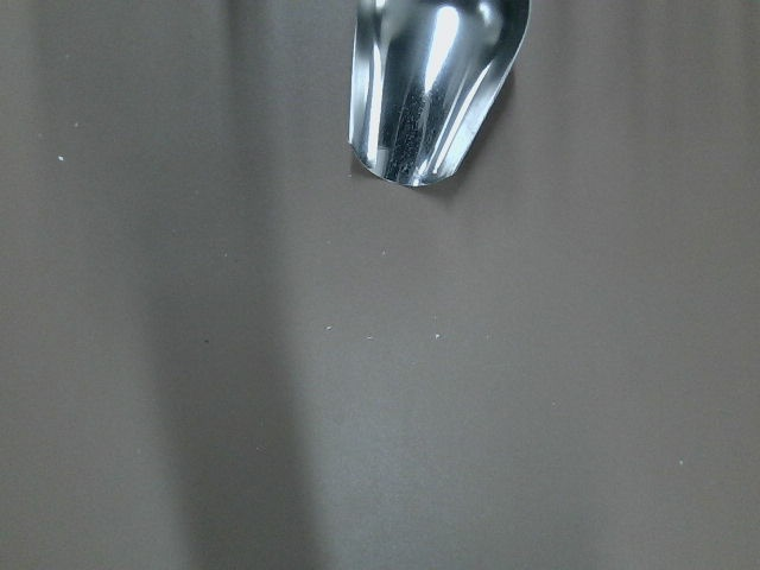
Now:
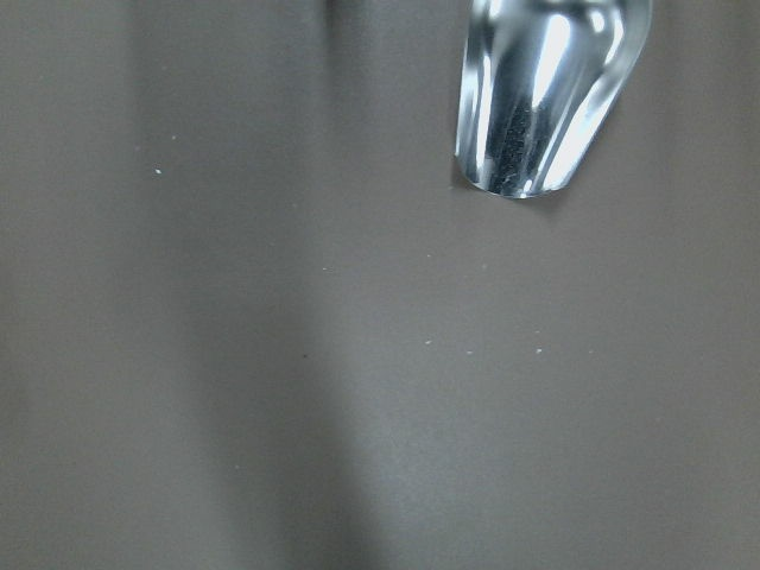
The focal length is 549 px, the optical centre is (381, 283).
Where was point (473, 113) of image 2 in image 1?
[365, 102]
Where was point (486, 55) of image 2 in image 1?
[375, 45]
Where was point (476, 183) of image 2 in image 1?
[371, 169]
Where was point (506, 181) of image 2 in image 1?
[404, 169]
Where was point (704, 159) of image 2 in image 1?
[595, 150]
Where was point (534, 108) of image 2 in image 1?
[426, 97]
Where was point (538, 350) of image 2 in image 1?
[437, 336]
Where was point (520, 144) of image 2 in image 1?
[414, 133]
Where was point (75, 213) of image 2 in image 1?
out of view
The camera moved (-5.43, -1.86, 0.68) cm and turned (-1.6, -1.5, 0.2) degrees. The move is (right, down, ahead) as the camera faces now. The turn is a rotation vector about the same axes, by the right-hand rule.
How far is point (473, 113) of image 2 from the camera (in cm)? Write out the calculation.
Same point in image 1: (365, 102)
Lens distortion: small
Without the rotation = (365, 102) rotated by (1.6, 1.5, -0.2) degrees = (379, 85)
Disparity in x = 379 − 473 = -94 px
Pixels from centre = 379 − 381 = -2 px
Depth = (focal length × move right − pixels from centre × move ahead) / disparity = (549 × (-5.43) − (-2) × 0.68) / (-94) = (-2981.07 − (-1.36)) / (-94) = -2979.71 / (-94) = 31.7 cm
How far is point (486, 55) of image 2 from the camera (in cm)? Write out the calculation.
Same point in image 1: (375, 45)
Lens distortion: small
Without the rotation = (375, 45) rotated by (1.6, 1.5, -0.2) degrees = (389, 27)
Disparity in x = 389 − 486 = -97 px
Pixels from centre = 389 − 381 = 8 px
Depth = (focal length × move right − pixels from centre × move ahead) / disparity = (549 × (-5.43) − 8 × 0.68) / (-97) = (-2981.07 − 5.44) / (-97) = -2986.51 / (-97) = 30.8 cm
